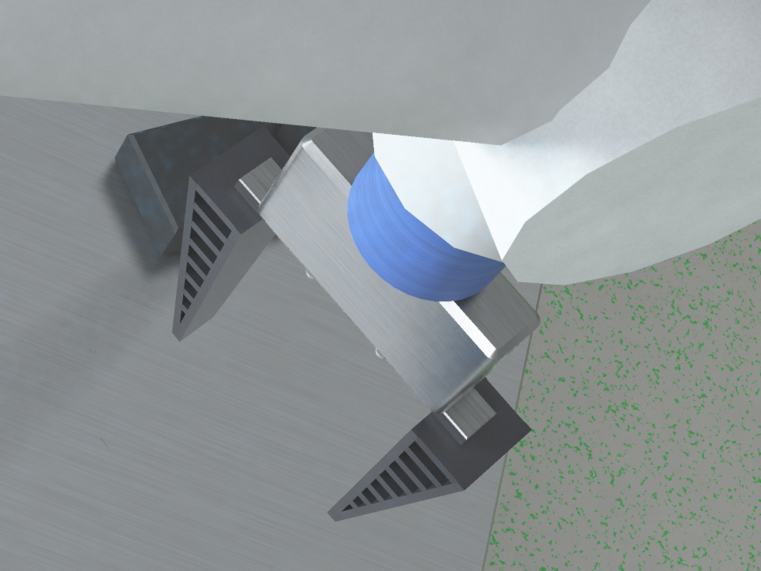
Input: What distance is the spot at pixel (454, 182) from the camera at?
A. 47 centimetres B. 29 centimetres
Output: A.
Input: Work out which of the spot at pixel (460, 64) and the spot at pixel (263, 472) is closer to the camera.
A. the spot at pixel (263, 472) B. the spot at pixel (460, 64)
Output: B.
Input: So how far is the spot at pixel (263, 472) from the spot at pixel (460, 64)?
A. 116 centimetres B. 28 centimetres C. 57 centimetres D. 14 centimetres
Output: C.
